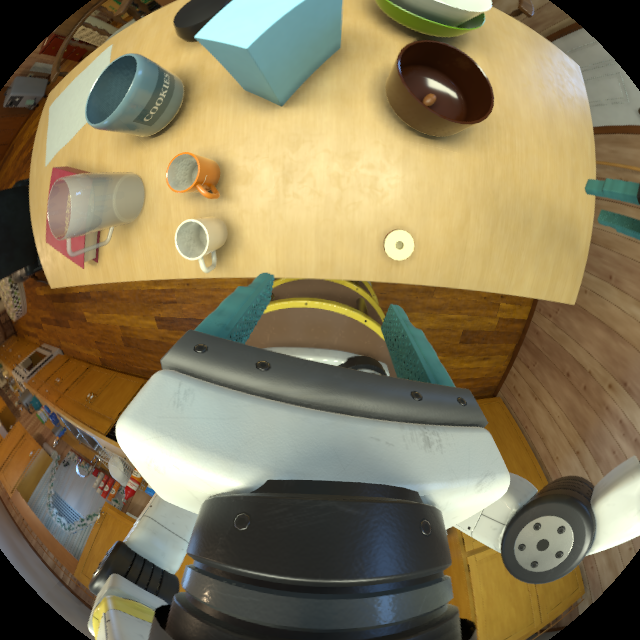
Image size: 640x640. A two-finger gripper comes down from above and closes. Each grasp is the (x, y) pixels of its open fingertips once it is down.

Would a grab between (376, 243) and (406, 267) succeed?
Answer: No

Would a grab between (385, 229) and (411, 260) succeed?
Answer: Yes

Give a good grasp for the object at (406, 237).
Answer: [[382, 230], [413, 258]]

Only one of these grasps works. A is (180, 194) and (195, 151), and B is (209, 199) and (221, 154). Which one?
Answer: A

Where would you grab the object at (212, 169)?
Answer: [[190, 197], [203, 152]]

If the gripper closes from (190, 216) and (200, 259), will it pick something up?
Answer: Yes

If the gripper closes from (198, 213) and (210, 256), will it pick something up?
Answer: Yes

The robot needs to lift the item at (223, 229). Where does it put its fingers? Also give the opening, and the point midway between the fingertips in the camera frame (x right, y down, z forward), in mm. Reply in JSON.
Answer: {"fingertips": [[194, 215], [205, 258]], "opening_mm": 90, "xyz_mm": [-233, -160, 399]}

